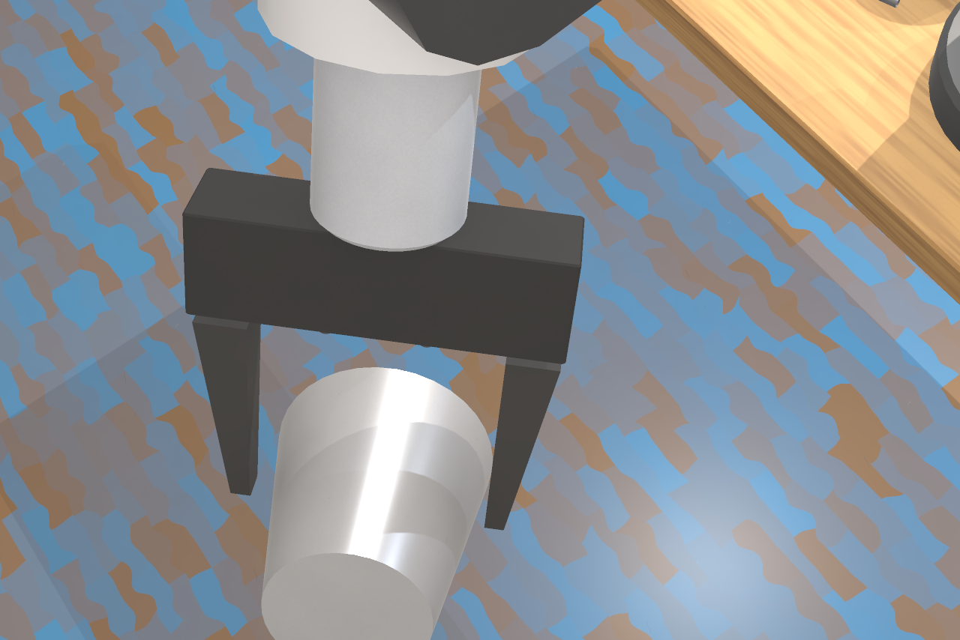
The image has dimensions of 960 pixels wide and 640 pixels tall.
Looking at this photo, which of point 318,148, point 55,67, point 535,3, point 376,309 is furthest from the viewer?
point 55,67

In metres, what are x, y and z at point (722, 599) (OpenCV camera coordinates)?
(0.273, 0.315, 1.559)

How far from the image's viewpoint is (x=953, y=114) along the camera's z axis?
2.544 feet

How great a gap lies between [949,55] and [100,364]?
4.149 ft

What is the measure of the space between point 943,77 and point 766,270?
3.217 feet

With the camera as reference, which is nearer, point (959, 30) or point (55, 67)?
point (959, 30)

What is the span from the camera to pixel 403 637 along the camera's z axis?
495 mm

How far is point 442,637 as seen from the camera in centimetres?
156.9

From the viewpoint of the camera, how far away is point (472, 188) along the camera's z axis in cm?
185.1

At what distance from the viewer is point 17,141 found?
1.960 meters

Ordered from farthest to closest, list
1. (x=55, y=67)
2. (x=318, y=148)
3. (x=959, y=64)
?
(x=55, y=67), (x=959, y=64), (x=318, y=148)

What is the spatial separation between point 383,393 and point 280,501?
57 mm

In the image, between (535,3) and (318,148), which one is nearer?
(535,3)

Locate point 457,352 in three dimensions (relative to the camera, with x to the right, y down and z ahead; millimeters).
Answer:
(-29, 41, 1737)

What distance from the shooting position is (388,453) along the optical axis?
1.673 feet

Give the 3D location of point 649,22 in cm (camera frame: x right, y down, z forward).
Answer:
(23.9, -42.0, 195.5)

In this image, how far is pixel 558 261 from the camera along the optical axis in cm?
43.6

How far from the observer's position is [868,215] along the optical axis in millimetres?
806

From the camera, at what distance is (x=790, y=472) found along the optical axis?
1623 millimetres

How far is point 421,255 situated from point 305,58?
160.1cm

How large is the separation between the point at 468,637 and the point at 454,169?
1213mm

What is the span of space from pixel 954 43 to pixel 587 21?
3.990 feet
